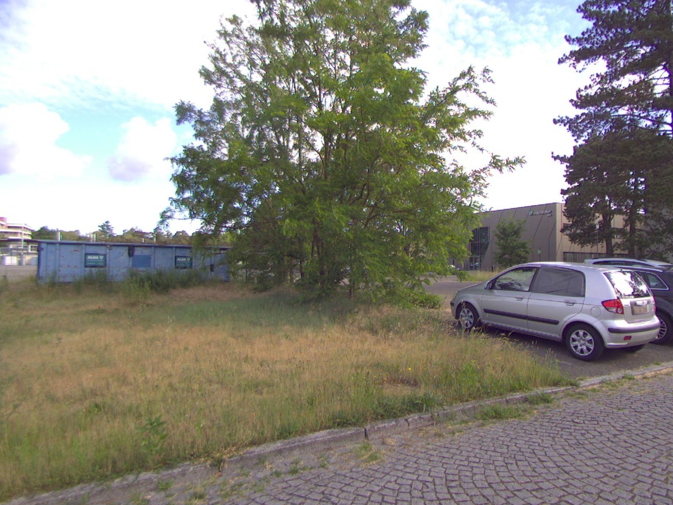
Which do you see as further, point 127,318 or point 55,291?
point 55,291

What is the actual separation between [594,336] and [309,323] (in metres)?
5.10

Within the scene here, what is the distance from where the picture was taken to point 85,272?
15.7m

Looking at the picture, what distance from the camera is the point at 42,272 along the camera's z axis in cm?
1511

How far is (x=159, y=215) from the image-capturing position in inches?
506

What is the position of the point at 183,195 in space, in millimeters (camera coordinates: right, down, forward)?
(-5150, -1859, 14763)

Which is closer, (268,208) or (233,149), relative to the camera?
(233,149)

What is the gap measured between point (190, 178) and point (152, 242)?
3840mm

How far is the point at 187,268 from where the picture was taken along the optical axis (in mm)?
15366

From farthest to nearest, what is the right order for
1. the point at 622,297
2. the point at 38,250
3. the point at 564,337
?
1. the point at 38,250
2. the point at 564,337
3. the point at 622,297

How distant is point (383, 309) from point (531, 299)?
2980 mm

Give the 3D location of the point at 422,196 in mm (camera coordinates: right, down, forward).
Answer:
(1890, -1179, 9185)

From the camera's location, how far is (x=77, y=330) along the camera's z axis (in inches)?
321

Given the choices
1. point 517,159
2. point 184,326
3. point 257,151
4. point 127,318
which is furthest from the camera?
point 257,151

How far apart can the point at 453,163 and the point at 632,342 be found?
738cm

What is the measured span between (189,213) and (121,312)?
5.29 m

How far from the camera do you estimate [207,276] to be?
16695 mm

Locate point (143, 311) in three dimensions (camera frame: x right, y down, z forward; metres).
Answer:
(-4.31, 1.27, 9.80)

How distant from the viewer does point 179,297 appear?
40.8ft

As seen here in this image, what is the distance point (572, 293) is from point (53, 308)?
11623 mm

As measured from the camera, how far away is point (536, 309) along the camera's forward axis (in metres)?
7.19

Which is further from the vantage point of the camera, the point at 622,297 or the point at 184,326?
the point at 184,326

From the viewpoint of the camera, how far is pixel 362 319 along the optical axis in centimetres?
893
